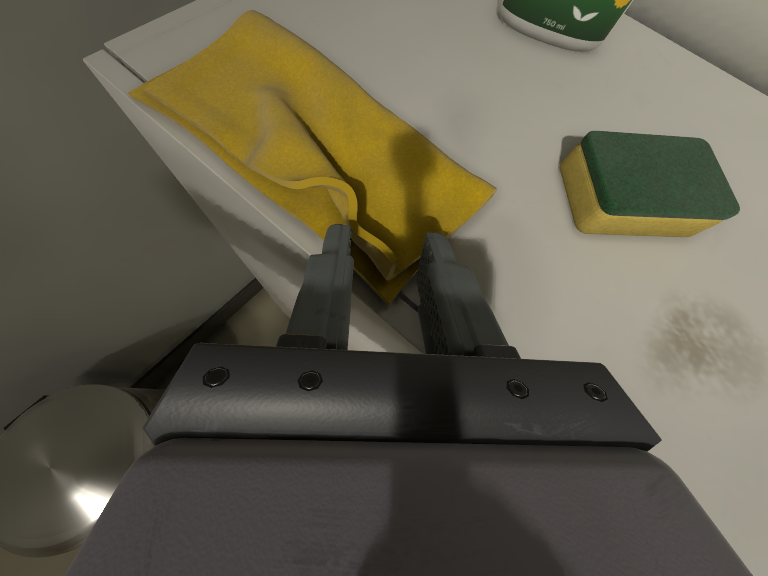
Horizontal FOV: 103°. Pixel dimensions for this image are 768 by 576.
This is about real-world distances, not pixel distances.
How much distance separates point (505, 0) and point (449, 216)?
23.9cm

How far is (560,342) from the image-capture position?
18.9 cm

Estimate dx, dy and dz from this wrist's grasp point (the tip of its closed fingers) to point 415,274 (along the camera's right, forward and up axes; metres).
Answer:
(0.019, 0.042, -0.009)

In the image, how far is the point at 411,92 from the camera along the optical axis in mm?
250

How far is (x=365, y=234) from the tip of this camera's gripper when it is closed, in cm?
1.5

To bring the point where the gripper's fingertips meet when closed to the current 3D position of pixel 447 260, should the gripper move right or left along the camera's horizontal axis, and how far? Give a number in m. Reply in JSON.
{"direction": "right", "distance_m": 0.025}

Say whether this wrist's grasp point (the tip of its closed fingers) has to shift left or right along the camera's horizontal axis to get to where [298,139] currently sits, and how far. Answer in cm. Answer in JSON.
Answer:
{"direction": "left", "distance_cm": 5.3}

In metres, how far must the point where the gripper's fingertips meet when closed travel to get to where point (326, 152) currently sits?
0.101

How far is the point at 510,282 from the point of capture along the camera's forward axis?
200 mm

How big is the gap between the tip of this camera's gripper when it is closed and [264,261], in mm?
253

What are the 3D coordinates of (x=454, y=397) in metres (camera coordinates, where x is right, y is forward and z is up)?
(0.014, 0.061, -0.022)

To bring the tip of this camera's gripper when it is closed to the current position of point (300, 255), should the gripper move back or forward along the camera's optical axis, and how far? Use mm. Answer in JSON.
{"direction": "forward", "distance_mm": 58}

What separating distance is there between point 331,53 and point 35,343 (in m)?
0.663

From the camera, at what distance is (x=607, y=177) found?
19.6cm

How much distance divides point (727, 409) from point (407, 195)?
9.30 inches

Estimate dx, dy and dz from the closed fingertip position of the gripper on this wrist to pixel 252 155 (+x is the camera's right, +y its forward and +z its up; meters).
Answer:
(-0.084, 0.041, 0.067)

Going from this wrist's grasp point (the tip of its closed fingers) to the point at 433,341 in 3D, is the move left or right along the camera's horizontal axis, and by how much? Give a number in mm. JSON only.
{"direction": "right", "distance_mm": 19}

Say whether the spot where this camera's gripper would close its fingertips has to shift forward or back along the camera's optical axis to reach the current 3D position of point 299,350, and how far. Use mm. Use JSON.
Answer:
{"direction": "back", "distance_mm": 86}

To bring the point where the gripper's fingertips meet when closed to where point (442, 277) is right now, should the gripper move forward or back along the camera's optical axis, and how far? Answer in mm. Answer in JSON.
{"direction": "back", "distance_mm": 37}

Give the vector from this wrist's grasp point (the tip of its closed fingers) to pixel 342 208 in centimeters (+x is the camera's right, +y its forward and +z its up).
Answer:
(-2.6, 3.3, 3.1)
